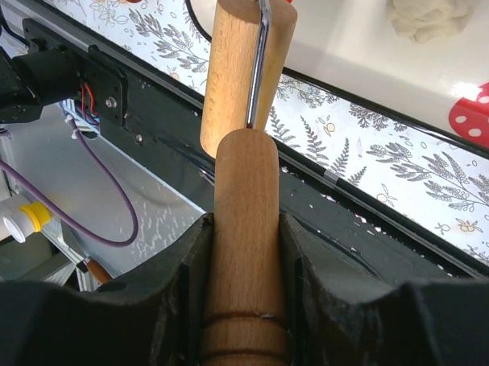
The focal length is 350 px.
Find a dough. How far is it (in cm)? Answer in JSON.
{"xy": [431, 4], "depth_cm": 18.6}
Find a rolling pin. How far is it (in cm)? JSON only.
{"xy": [246, 339], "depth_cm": 9.9}
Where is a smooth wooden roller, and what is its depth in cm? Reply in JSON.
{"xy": [238, 12], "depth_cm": 15.7}
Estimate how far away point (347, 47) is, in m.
0.250
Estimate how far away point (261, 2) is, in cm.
16.0
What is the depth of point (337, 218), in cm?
32.7
